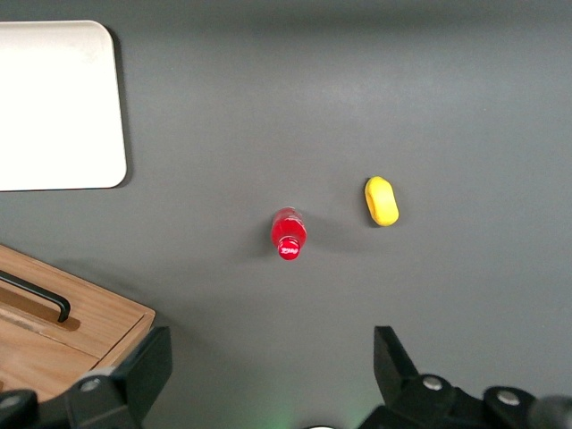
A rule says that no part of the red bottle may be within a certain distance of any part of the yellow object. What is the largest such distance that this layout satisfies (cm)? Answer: 12 cm
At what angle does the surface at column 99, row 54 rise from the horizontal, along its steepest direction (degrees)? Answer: 0°
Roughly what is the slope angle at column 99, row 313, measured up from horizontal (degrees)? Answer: 85°
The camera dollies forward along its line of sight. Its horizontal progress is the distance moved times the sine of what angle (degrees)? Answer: 10°
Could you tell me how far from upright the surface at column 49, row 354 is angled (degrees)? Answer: 43°
